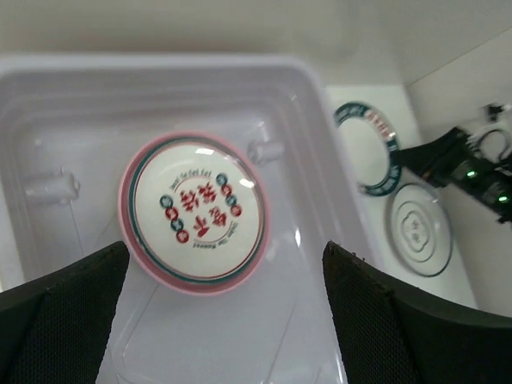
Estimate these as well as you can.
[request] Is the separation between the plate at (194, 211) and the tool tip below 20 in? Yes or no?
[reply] Yes.
